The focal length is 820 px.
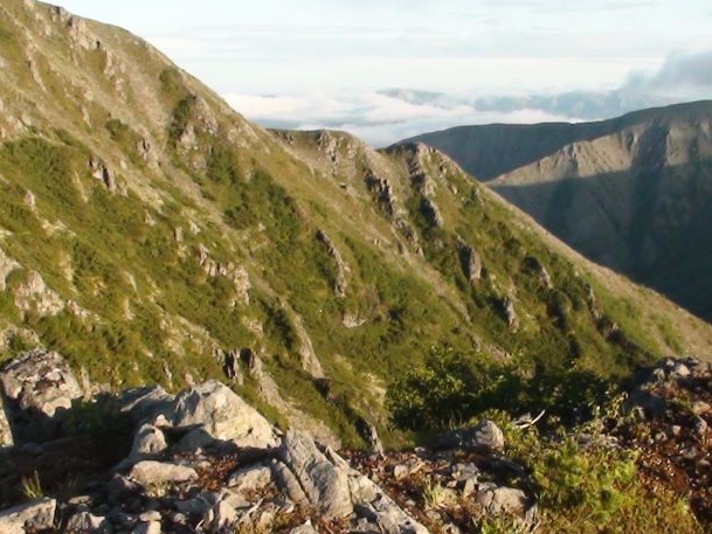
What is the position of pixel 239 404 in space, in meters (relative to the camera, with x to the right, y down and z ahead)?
(-2.03, 2.45, 14.51)

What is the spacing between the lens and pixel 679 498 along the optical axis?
45.0ft

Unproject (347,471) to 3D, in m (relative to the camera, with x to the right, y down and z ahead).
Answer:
(-0.12, 3.05, 11.99)

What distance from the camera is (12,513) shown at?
35.1 ft

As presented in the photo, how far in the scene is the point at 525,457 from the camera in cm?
1423

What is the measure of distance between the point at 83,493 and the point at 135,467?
76 cm

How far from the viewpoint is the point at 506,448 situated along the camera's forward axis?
14.9 metres

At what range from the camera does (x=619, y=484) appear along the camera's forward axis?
1365cm

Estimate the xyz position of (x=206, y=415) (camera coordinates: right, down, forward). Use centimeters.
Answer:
(-253, 256, 1415)

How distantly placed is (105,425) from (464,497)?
21.7 ft

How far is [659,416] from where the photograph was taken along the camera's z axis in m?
16.6

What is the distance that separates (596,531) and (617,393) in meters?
8.16

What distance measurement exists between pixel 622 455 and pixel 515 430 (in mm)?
2081

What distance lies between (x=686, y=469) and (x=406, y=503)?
5.89 meters

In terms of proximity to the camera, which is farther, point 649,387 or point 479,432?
point 649,387

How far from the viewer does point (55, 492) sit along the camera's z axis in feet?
40.9

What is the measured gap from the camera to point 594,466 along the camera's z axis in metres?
13.6

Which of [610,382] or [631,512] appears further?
[610,382]

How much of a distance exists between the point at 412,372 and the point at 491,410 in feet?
35.6

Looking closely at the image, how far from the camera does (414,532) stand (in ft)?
35.5

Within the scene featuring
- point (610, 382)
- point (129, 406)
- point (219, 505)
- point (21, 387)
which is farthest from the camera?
point (21, 387)

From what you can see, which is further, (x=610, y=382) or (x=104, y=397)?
(x=610, y=382)

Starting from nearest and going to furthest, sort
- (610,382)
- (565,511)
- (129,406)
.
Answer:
(565,511) < (129,406) < (610,382)
